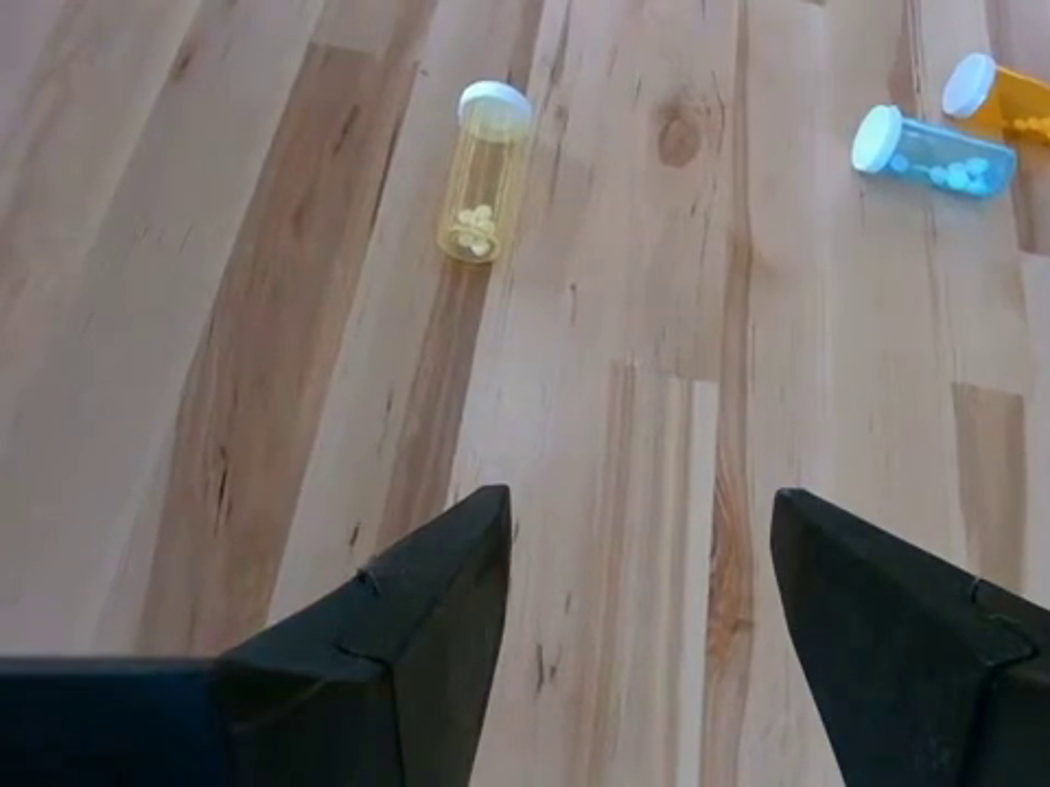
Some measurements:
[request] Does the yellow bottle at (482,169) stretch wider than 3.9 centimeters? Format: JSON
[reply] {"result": false}
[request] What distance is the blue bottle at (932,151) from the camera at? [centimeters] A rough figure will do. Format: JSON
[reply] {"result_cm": 29}
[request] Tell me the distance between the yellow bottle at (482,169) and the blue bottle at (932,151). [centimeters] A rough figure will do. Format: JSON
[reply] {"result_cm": 19}
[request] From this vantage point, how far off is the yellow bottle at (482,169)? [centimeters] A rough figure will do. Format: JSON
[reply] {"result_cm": 27}
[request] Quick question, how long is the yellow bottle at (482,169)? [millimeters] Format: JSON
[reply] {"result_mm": 65}
